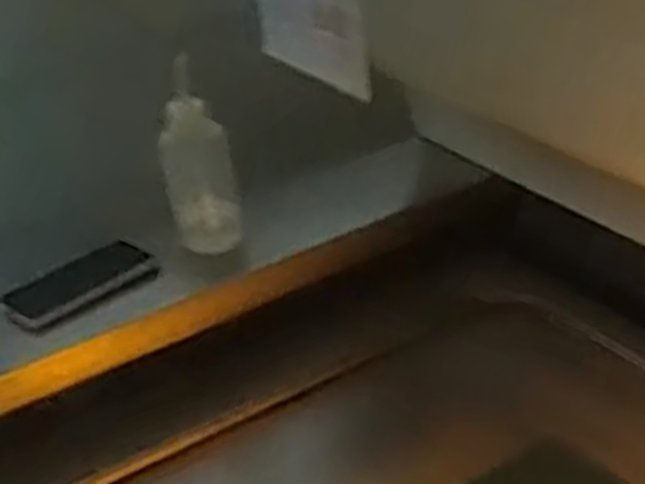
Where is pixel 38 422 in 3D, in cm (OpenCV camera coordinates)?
(-27.3, 17.7, 102.8)

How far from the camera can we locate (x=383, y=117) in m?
1.42

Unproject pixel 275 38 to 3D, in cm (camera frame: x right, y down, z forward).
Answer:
(-4.8, -22.3, 117.5)

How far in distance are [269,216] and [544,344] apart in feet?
1.51

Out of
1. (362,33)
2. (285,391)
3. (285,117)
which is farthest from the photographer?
(285,117)

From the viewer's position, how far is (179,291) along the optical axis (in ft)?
3.81

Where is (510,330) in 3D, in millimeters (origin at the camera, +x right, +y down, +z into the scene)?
(215, 101, 1156)

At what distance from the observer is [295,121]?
142.0cm

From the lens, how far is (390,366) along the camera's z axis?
3.849 ft

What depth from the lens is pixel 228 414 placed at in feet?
3.60

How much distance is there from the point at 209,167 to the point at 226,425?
11.02 inches

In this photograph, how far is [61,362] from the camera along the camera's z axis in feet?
3.44

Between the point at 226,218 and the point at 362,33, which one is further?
the point at 226,218

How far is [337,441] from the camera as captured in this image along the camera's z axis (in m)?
1.19

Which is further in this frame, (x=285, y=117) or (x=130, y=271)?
(x=285, y=117)

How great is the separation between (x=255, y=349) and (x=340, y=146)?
1.307 feet

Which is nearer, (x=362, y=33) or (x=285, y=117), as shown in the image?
(x=362, y=33)

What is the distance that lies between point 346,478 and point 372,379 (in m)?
0.12

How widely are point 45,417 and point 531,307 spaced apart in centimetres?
52.9

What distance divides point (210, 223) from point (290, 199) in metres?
0.28

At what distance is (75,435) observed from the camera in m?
1.04

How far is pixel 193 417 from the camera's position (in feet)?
3.57

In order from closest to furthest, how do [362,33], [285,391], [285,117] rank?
[362,33]
[285,391]
[285,117]
